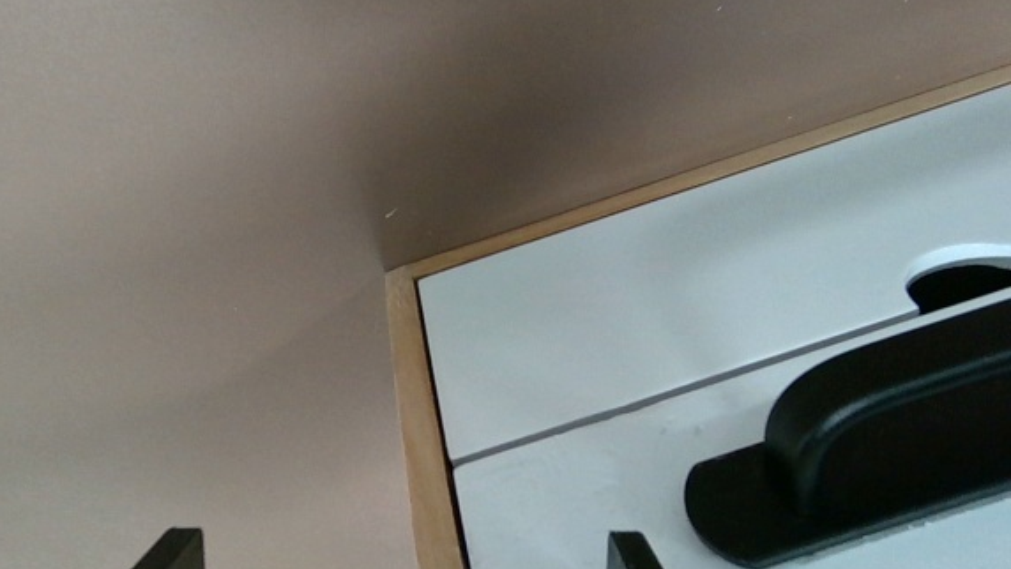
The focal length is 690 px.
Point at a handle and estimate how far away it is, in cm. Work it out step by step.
Location: (870, 439)
Edge pixels: (832, 359), (888, 529)
Apparent size = √((888 − 832)² + (529 − 359)²) = 179 px
Physical size ≈ 4.5 cm
Distance from the camera = focal length × physical size / apparent size = 690 × 4.5 / 179 = 17.3 cm
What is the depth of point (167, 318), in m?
0.28
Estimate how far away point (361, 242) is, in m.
0.28
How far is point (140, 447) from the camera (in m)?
0.32
